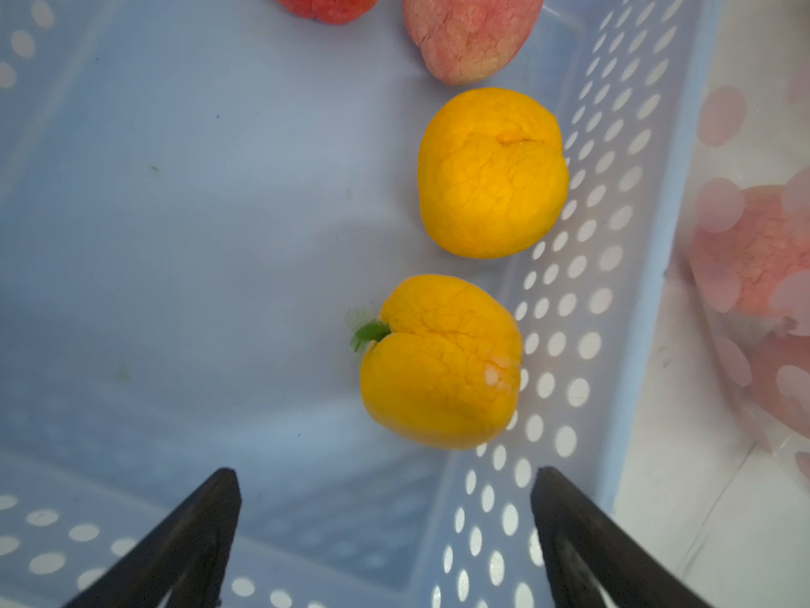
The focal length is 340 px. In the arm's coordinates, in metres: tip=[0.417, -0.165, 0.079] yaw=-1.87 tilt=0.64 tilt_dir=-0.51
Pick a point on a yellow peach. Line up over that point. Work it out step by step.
Yellow peach: pixel (439, 364)
Going straight down, the gripper lands at: (366, 434)
Offset right in the image: about 0.018 m
Offset up in the image: about 0.033 m
Image right, in the arm's axes = (cos(yaw), sin(yaw)) = (cos(-1.87), sin(-1.87)) = (-0.295, -0.956)
Image up, in the arm's axes = (-sin(yaw), cos(yaw)) = (0.956, -0.295)
Move = offset right * image right + offset up * image up = 0.018 * (-0.295, -0.956) + 0.033 * (0.956, -0.295) = (0.026, -0.027) m
Target = tip + move = (0.417, -0.165) + (0.026, -0.027) = (0.443, -0.192) m
Distance to move = sqrt(0.026^2 + (-0.027)^2) = 0.037 m
Already lined up (within 0.02 m)? 0.037 >= 0.02, so no
